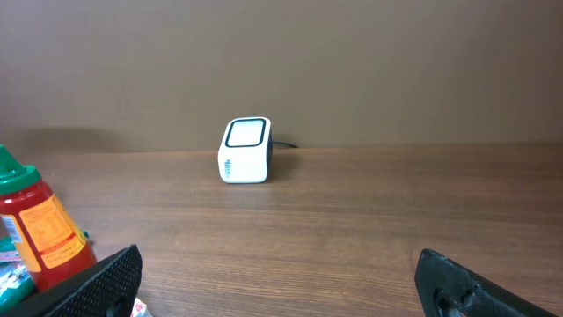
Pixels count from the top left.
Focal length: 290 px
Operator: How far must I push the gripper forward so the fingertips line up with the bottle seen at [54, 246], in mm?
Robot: Approximately 161 mm.
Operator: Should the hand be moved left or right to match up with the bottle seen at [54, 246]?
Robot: Left.
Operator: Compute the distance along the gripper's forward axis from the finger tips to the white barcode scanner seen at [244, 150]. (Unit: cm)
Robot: Approximately 39.7 cm.
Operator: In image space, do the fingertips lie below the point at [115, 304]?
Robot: No.
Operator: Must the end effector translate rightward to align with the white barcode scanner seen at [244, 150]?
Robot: No.
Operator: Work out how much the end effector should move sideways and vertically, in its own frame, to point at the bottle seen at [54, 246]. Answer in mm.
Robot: Left: 241 mm / down: 141 mm.
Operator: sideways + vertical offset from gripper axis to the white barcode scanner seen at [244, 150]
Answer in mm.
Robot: Left: 63 mm / down: 129 mm.
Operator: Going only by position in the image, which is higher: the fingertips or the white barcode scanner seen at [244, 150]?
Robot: The white barcode scanner seen at [244, 150].
